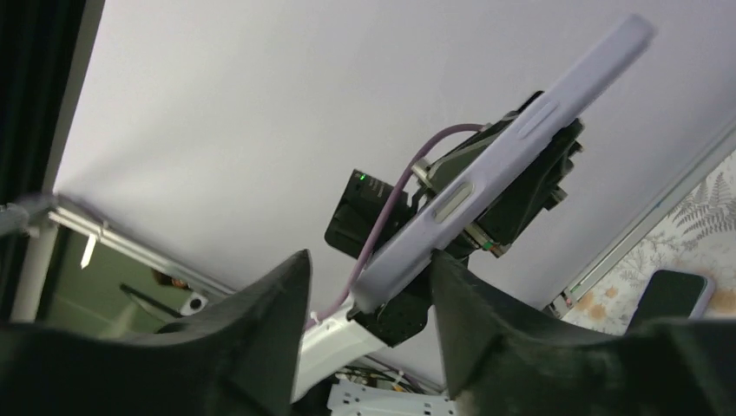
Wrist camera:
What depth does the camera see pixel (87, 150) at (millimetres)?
700 millimetres.

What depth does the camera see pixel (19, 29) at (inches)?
67.1 inches.

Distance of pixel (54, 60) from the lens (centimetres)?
194.0 centimetres.

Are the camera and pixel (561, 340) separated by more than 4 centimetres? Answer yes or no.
Yes.

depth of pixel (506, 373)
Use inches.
2.7 inches.

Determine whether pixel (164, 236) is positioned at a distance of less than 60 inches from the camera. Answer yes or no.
Yes.

